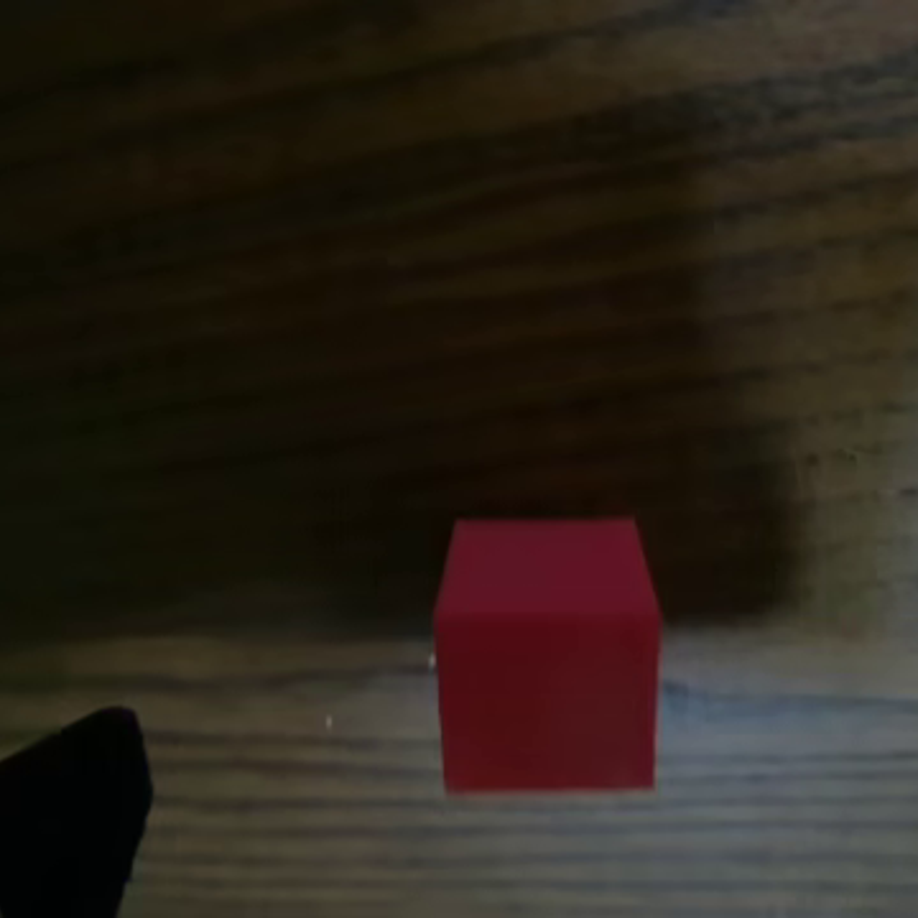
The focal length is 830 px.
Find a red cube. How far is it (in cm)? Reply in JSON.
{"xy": [546, 603], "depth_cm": 9.6}
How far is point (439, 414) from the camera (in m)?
0.115
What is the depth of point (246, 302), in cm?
11.1
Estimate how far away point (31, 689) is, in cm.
12.9
